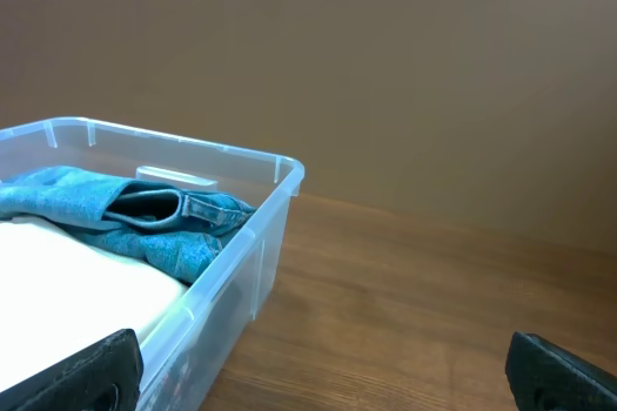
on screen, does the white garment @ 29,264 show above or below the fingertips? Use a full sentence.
The white garment @ 29,264 appears above the fingertips in the 2D image.
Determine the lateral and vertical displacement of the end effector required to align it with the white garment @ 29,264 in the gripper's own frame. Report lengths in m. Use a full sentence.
It's 0.168 metres to the left and 0.043 metres down in the gripper's frame.
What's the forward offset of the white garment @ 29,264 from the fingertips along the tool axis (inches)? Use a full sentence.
In the gripper's forward direction, the gap from the tips to the white garment @ 29,264 measures 4.1 inches.
